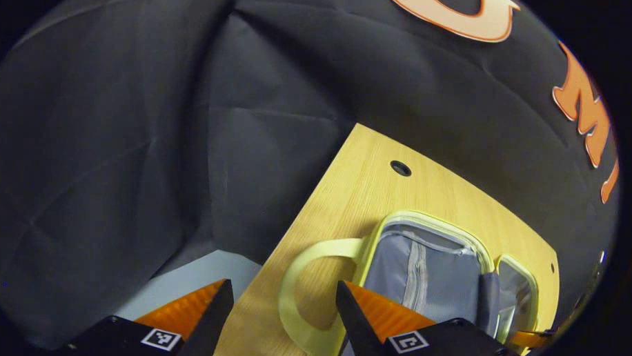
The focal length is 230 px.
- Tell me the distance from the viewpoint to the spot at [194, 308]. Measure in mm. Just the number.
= 82
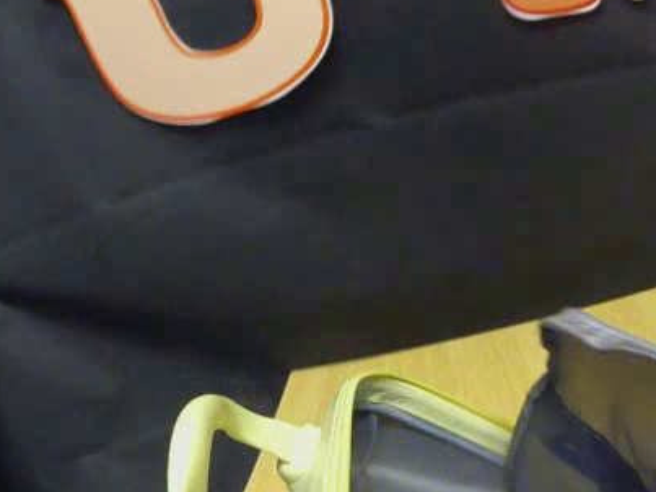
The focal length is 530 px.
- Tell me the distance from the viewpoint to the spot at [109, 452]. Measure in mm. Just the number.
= 668
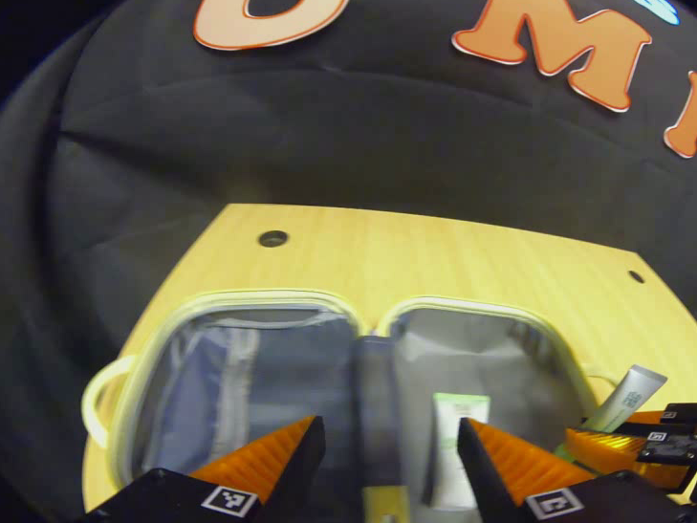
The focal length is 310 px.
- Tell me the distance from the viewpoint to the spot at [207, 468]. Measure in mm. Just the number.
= 74
